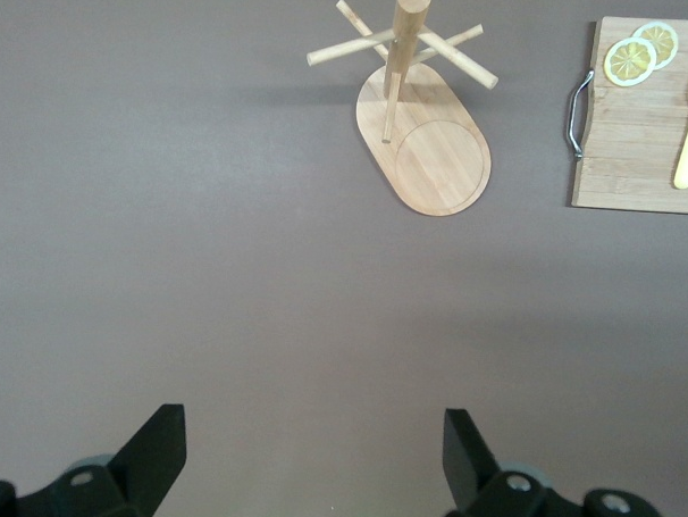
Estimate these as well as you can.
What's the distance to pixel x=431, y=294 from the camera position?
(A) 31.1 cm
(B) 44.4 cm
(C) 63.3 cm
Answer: C
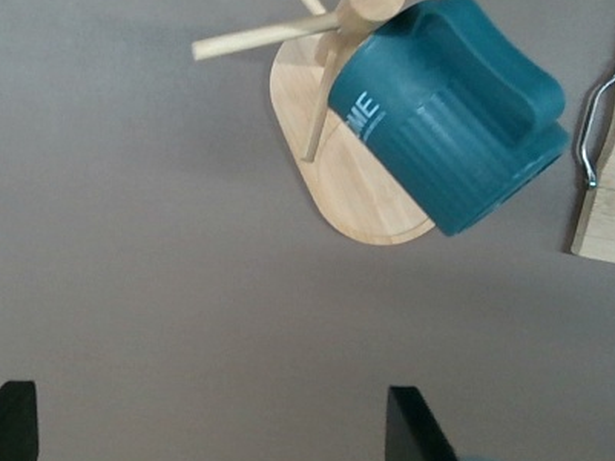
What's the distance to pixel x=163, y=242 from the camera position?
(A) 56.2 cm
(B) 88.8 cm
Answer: A
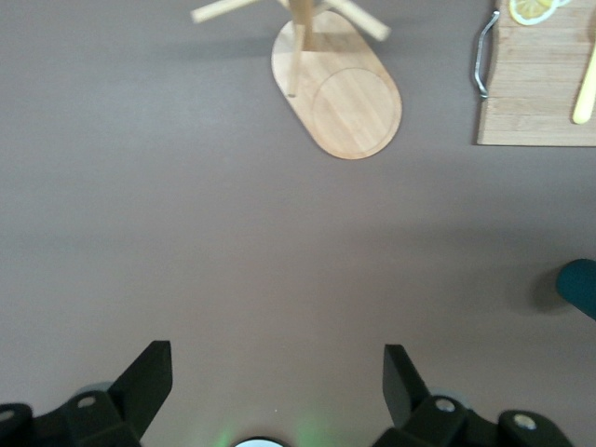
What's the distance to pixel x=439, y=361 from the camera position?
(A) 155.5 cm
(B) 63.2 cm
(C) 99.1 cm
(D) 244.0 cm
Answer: B
